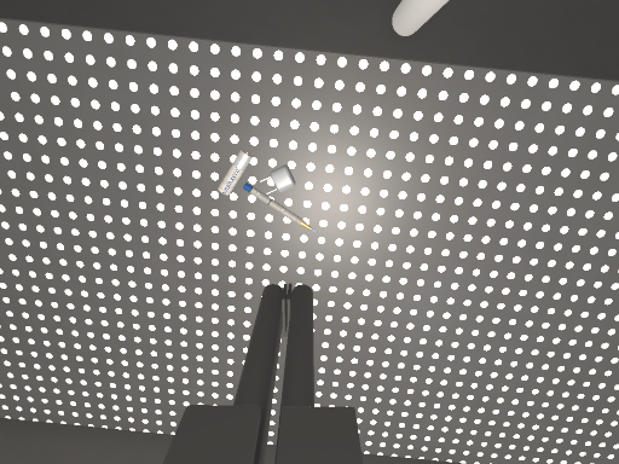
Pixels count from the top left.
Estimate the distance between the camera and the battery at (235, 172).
44.0 cm

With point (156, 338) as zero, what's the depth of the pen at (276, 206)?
-9.4 cm

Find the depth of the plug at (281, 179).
43.3 cm

